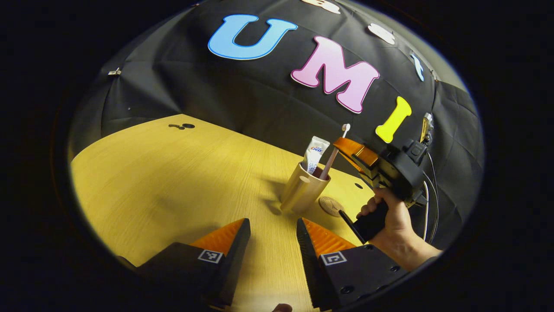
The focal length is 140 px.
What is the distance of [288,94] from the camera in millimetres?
476

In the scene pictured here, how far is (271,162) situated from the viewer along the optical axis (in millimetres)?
455

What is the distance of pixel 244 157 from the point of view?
406 mm

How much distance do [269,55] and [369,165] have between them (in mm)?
512

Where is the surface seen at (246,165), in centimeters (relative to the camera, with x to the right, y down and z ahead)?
(-8.2, 2.0, 36.9)

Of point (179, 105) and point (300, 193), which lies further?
point (179, 105)

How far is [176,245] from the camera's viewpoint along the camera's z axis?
0.061 metres

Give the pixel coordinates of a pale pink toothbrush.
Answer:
[333,153]

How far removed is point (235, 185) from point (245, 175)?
0.056 metres

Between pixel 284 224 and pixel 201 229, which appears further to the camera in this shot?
pixel 284 224

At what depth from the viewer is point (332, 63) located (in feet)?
1.276

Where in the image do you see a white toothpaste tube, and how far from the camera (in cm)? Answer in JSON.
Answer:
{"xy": [314, 151], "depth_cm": 25.5}

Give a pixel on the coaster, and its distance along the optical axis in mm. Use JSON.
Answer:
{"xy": [331, 206], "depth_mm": 340}

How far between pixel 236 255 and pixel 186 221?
0.124 m

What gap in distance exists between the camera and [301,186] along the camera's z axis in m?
0.219

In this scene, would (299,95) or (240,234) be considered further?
(299,95)

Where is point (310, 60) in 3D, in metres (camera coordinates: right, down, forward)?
(0.129, -0.423, 0.385)

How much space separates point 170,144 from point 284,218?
13.61 inches

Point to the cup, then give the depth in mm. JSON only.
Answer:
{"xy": [303, 190], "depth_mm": 222}

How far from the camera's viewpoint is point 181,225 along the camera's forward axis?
138 mm

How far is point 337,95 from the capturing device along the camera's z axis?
18.39 inches
